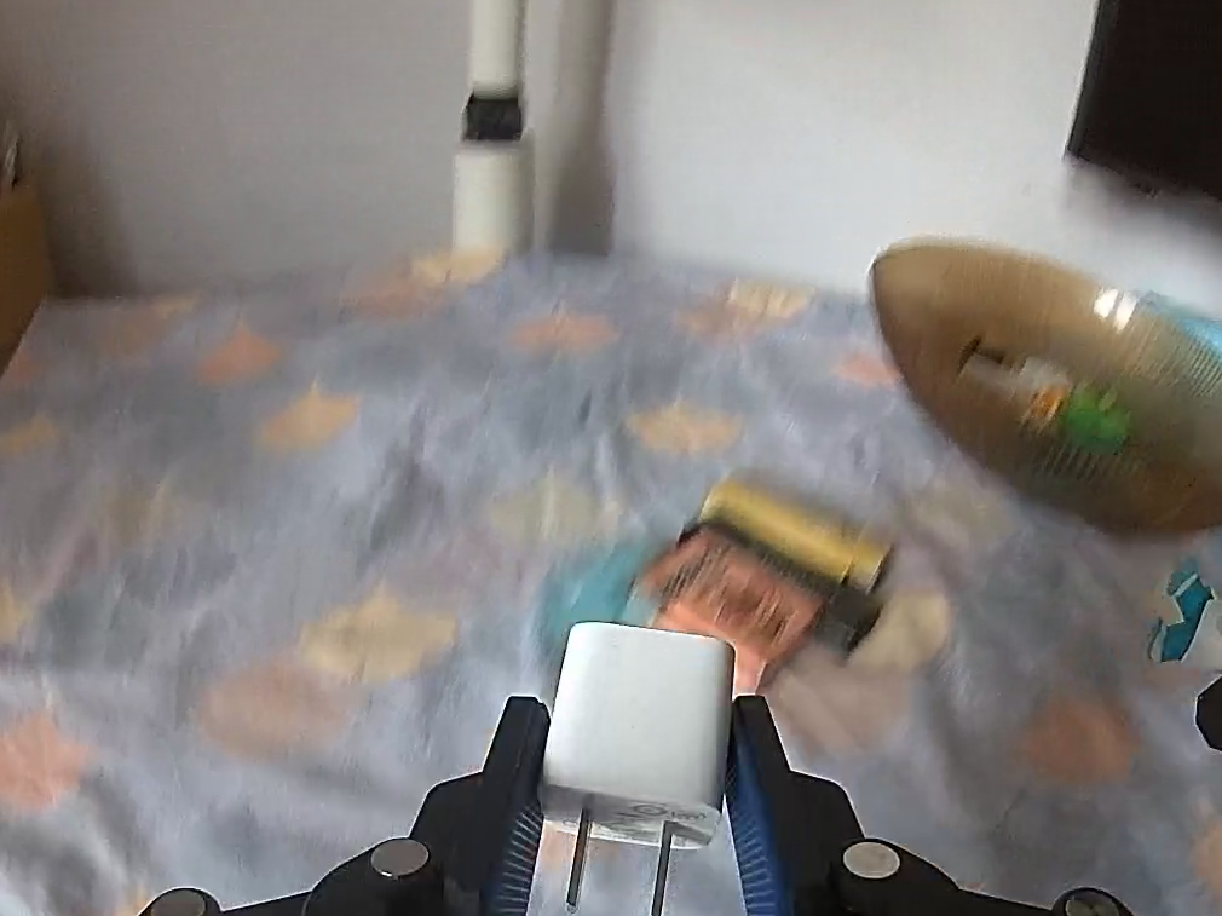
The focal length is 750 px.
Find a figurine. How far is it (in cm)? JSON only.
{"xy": [1214, 634], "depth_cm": 14.4}
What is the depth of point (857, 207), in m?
0.454
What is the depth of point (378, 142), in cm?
40.4
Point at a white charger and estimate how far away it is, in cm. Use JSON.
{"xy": [641, 710], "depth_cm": 11.3}
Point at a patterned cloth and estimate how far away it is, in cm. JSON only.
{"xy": [231, 568], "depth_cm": 26.3}
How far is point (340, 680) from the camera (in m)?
0.231
